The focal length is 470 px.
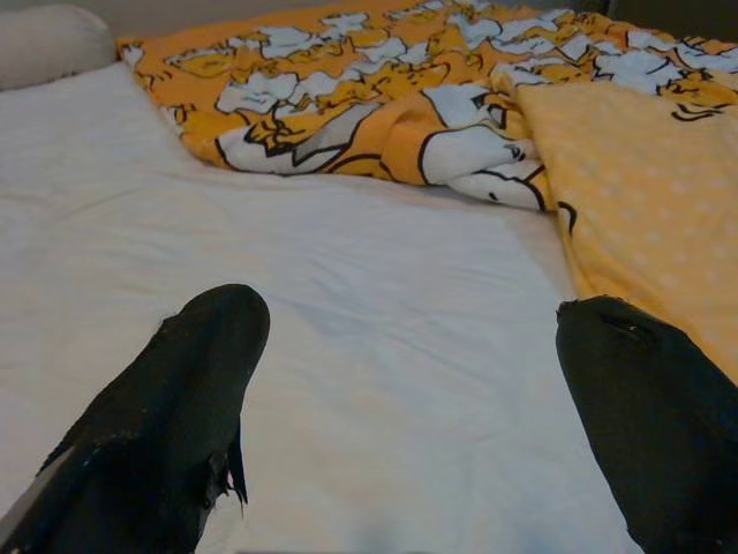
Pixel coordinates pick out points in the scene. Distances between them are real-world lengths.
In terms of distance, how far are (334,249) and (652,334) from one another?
365mm

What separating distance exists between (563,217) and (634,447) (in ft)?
1.147

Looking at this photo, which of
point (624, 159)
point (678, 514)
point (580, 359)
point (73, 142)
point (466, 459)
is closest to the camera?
point (678, 514)

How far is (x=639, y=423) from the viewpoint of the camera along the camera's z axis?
0.074 metres

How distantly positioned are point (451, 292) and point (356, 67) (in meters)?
0.555

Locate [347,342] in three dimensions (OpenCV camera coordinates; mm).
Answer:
(-19, 46, 350)

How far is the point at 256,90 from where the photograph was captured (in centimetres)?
72.3

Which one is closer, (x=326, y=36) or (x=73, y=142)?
(x=73, y=142)

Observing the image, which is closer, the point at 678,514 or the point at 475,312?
the point at 678,514

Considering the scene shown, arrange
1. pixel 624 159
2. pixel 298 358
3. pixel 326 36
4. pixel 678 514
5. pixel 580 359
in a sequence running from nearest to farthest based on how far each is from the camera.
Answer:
pixel 678 514 → pixel 580 359 → pixel 298 358 → pixel 624 159 → pixel 326 36

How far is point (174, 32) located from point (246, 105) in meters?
0.505

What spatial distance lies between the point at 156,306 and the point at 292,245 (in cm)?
12.8

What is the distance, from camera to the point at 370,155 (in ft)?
1.649

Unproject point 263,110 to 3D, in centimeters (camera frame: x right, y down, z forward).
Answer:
(-15.3, -23.9, 65.9)

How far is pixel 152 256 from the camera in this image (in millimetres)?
439

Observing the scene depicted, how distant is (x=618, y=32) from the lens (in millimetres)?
834

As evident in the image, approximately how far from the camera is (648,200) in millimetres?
390

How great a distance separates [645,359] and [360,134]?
466mm

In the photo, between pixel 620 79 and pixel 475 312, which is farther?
pixel 620 79

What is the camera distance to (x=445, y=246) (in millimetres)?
425

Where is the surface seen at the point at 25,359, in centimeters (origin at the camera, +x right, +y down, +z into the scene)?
(-26.0, 5.9, 35.1)

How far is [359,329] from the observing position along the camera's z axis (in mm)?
359

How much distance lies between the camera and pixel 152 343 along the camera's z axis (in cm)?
7.6
